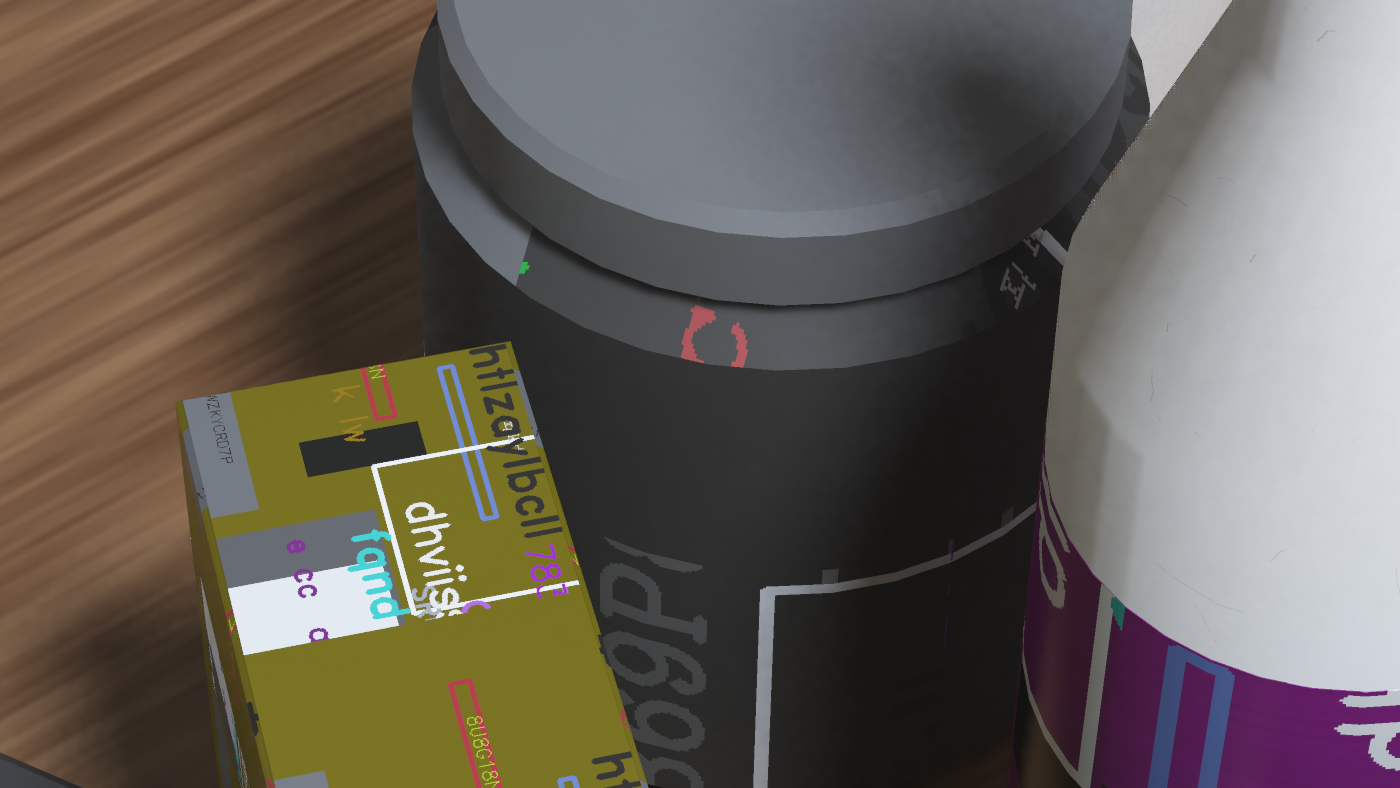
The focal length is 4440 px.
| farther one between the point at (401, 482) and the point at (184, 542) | the point at (184, 542) |
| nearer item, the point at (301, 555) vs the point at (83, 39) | the point at (301, 555) |
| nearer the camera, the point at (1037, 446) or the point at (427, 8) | the point at (1037, 446) |
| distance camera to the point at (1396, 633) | 432 mm |
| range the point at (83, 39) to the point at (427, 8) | 52 mm |
